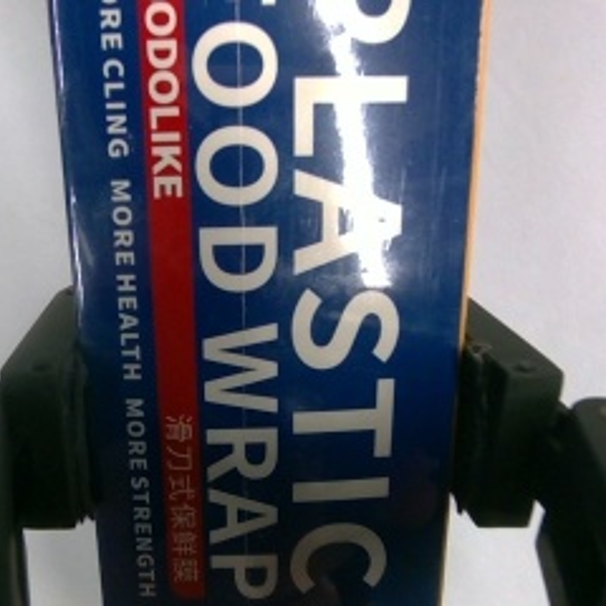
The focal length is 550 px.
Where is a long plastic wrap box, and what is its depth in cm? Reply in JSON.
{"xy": [266, 253], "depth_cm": 7.7}
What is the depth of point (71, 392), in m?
0.076
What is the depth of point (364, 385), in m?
0.082
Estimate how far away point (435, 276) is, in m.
0.079
